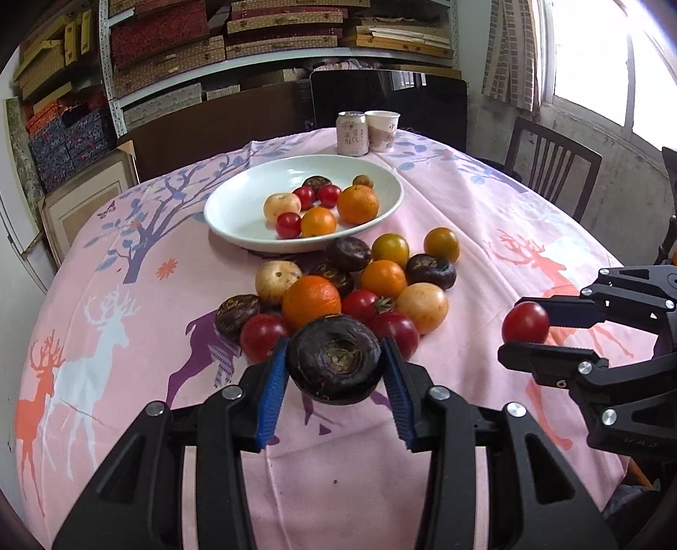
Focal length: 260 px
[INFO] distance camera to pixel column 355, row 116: 444 millimeters
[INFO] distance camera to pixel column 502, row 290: 218 millimeters
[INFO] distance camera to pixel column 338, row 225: 297 millimeters
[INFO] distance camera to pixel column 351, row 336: 112 millimeters
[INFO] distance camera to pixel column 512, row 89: 892 millimeters
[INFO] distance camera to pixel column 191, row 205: 383 millimeters
